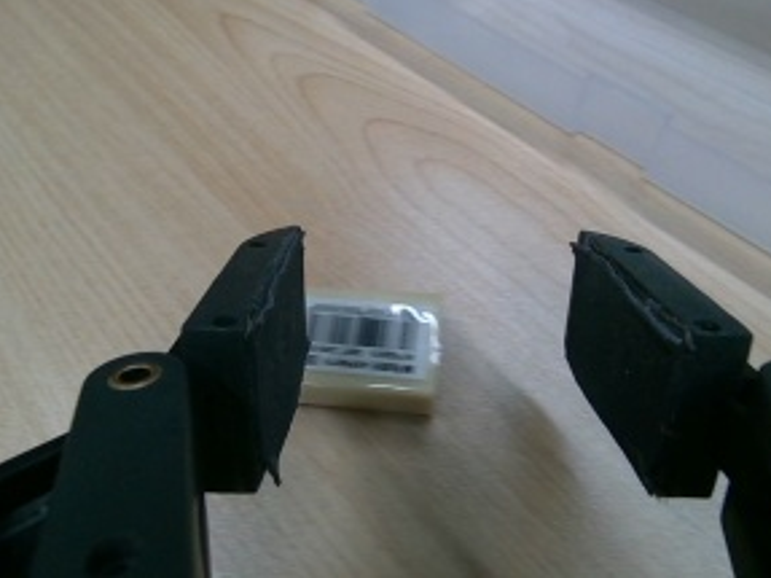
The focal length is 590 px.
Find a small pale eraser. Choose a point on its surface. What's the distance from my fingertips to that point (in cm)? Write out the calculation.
Where the fingertips would meet: at (437, 289), depth: about 11.2 cm
Small pale eraser: at (374, 329), depth: about 12.0 cm
Ahead = object depth - fingertip depth = 12.0 - 11.2 = 0.8 cm
Right of the fingertips: about -1.2 cm
Down from the fingertips: about 0.9 cm
Straight-line distance = sqrt(ahead^2 + right^2 + down^2) = sqrt(0.8^2 + (-1.2)^2 + 0.9^2) = 1.7 cm
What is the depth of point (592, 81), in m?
0.153
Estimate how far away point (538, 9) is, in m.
0.191
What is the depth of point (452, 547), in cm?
10.5
